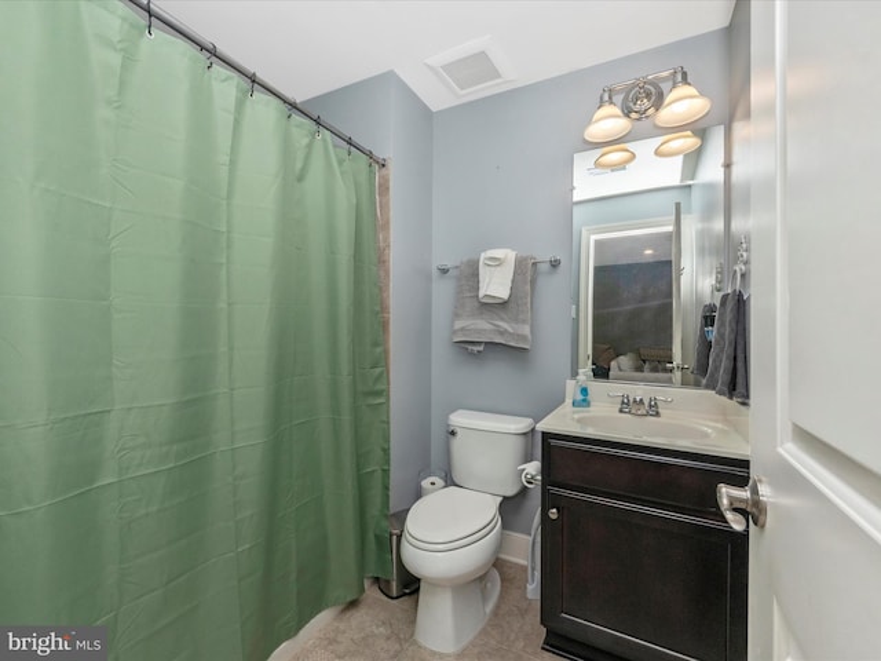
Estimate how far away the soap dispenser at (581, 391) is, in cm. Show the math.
Endpoints: (581, 369), (581, 408)
Actual size ≈ 17.6 cm
Size in the image = 408 - 369 = 39 px
Focal length ≈ 390 px
Distance = focal length * actual size / size in the image = 390 * 17.6 / 39 = 176.0 cm
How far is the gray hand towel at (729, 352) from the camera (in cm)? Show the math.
Endpoints: (729, 291), (730, 399)
Actual size ≈ 33.8 cm
Size in the image = sqrt((730 - 729)^2 + (399 - 291)^2) = 108 px
Distance = focal length * actual size / size in the image = 390 * 33.8 / 108 = 122.1 cm
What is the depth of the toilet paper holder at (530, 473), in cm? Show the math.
Endpoints: (531, 461), (531, 489)
Actual size ≈ 12.0 cm
Size in the image = 489 - 461 = 28 px
Distance = focal length * actual size / size in the image = 390 * 12.0 / 28 = 167.1 cm
